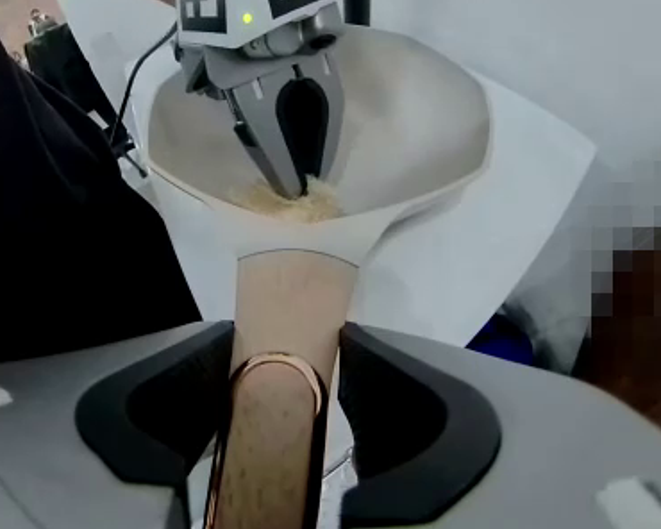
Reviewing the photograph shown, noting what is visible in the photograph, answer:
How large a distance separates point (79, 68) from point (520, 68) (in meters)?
1.876

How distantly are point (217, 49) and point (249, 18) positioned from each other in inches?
1.31

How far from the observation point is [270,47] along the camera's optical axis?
0.116 m

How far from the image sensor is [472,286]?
0.178 metres

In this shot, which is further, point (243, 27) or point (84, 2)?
point (84, 2)

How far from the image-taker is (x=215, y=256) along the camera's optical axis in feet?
0.624

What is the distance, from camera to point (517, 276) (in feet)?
0.579

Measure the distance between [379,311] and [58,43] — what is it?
6.201 ft

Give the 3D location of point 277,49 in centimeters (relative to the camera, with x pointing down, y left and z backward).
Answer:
(-12.1, 2.7, -11.9)

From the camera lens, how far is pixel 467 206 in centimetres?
20.6

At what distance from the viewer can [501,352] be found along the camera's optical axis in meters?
0.418

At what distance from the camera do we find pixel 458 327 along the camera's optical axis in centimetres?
16.8

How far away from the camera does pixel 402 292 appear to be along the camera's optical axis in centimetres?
18.0

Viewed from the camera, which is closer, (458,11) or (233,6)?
(233,6)

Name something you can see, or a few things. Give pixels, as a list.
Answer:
- handle (284, 317)

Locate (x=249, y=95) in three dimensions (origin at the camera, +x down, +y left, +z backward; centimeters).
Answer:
(-9.9, 4.7, -13.4)

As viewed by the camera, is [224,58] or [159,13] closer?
[224,58]
